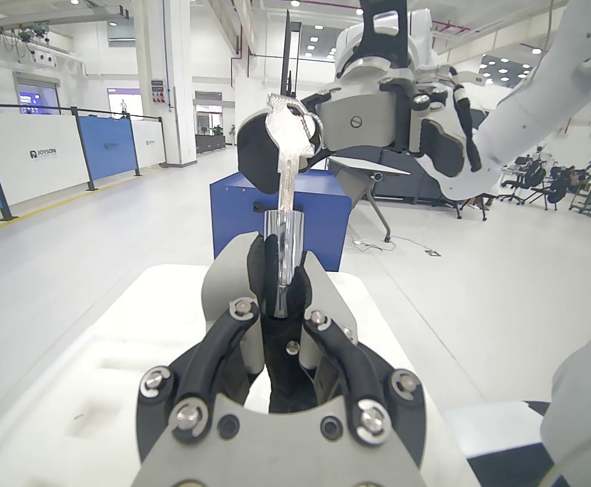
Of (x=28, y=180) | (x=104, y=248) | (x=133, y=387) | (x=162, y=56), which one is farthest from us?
(x=162, y=56)

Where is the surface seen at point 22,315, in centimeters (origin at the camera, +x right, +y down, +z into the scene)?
(-151.6, 39.4, 114.9)

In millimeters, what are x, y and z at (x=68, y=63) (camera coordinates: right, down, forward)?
(-4569, -3671, 4395)

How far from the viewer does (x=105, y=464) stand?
0.209 metres

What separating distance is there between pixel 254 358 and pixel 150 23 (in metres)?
6.384

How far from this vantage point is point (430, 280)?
2.011 meters

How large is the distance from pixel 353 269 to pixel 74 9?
668.5 cm

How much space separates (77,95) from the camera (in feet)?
15.384

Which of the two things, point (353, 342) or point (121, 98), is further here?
point (121, 98)

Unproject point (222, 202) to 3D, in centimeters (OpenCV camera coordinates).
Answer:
(-21.3, -12.0, 70.3)

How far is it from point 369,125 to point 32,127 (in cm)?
419.8

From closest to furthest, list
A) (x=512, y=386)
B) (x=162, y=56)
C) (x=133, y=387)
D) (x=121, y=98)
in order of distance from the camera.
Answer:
(x=133, y=387) → (x=512, y=386) → (x=162, y=56) → (x=121, y=98)

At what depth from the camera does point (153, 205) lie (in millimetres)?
3110

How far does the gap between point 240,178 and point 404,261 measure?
6.277ft

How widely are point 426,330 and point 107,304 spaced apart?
1.914 metres

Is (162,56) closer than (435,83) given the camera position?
No

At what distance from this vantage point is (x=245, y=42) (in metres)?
6.420

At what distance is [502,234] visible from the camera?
332.1 centimetres

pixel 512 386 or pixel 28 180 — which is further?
pixel 28 180

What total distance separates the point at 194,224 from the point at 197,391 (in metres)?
2.814

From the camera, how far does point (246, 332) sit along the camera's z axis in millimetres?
84

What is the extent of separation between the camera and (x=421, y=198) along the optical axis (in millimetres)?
4515

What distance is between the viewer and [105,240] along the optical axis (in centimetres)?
207.9
